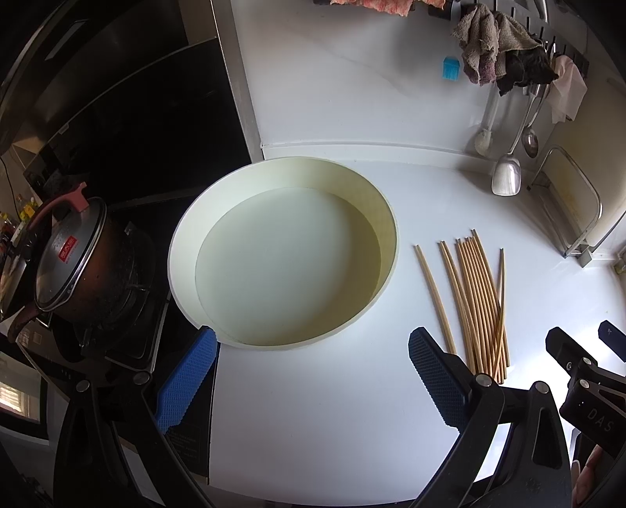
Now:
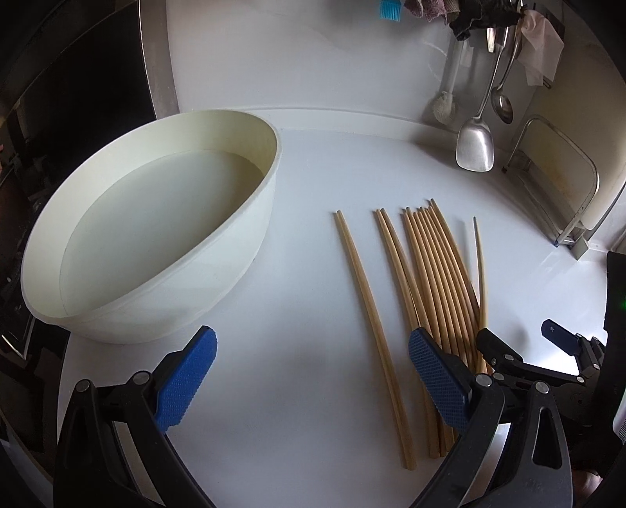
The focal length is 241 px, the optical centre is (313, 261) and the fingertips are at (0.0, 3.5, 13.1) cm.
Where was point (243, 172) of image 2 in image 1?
[347, 212]
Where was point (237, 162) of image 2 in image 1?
[339, 203]
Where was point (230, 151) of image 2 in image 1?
[330, 192]
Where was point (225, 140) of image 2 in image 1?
[325, 182]
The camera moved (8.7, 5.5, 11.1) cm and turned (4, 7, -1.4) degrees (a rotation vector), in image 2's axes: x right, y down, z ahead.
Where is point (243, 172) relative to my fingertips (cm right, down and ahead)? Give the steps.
In image 1: (347, 212)
Lens distortion: too large to triangulate
Depth ≈ 23.9 cm
Right of the camera ≈ -7.6 cm
Down from the camera ≈ -9.6 cm
From the fingertips = (right, down, depth) - fingertips = (-7.6, -9.6, 23.9) - (0.0, 3.5, 13.1) = (-7.6, -13.1, 10.8) cm
Would closing now pinch that exact spot? no
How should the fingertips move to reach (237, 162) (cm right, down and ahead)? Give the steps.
In image 1: (339, 203)
Lens distortion: too large to triangulate
Depth ≈ 25.1 cm
Right of the camera ≈ -8.8 cm
Down from the camera ≈ -11.4 cm
From the fingertips = (right, down, depth) - fingertips = (-8.8, -11.4, 25.1) - (0.0, 3.5, 13.1) = (-8.8, -14.9, 12.0) cm
Would closing now pinch that exact spot? no
